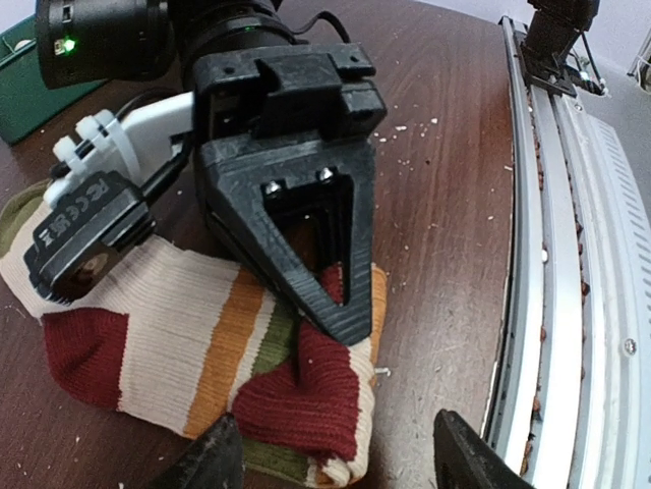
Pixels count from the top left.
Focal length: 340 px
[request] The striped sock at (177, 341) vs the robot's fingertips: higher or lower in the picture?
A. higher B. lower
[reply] A
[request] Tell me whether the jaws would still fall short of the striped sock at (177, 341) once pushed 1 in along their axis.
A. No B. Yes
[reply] B
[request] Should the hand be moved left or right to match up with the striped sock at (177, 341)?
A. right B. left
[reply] B
